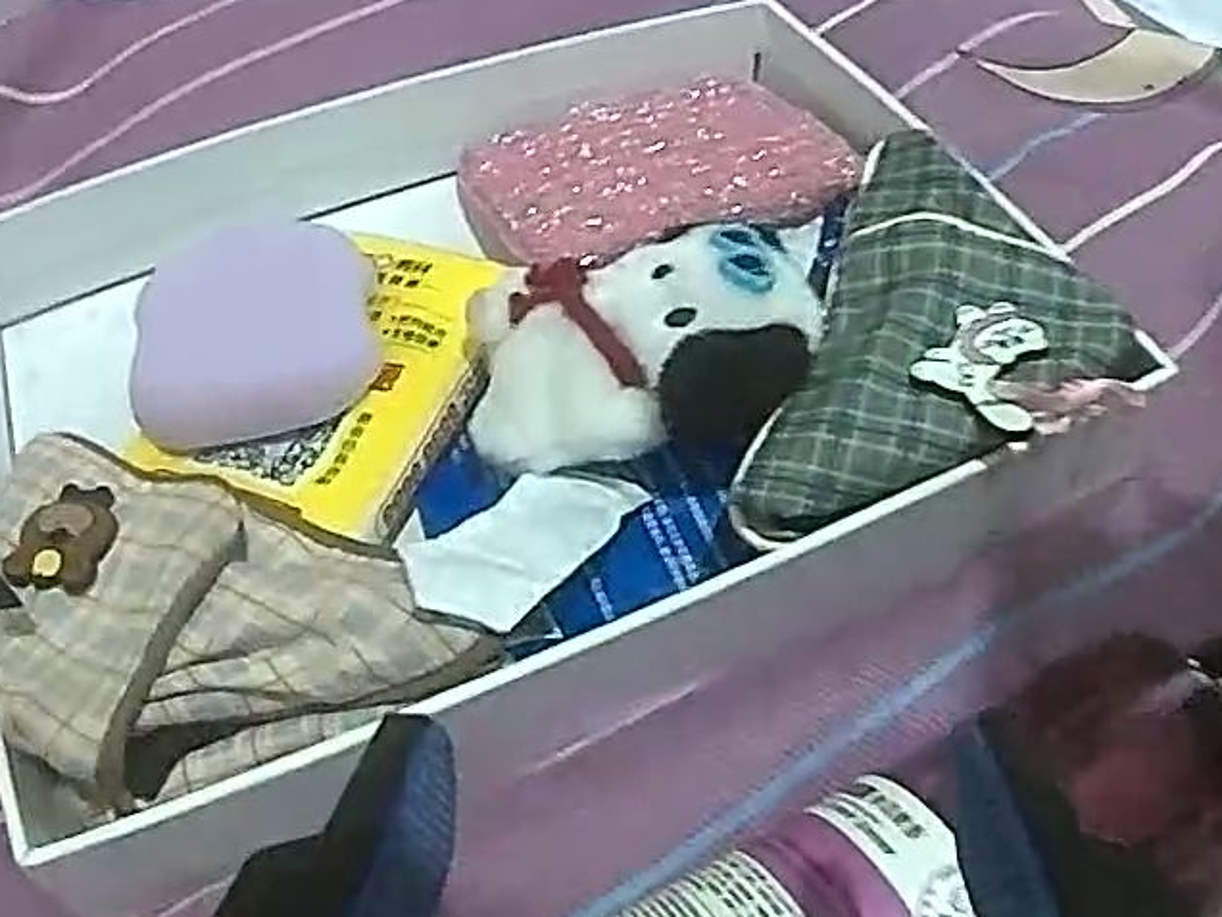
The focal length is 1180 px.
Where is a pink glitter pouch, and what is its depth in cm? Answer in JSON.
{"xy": [656, 160], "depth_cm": 32.1}
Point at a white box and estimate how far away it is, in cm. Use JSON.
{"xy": [367, 122], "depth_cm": 32.2}
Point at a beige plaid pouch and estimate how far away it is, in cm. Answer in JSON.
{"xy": [175, 621], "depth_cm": 19.6}
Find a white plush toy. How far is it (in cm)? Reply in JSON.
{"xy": [656, 352], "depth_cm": 24.5}
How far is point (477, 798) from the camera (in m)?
0.212
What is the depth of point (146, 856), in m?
0.182
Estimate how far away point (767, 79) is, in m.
0.374
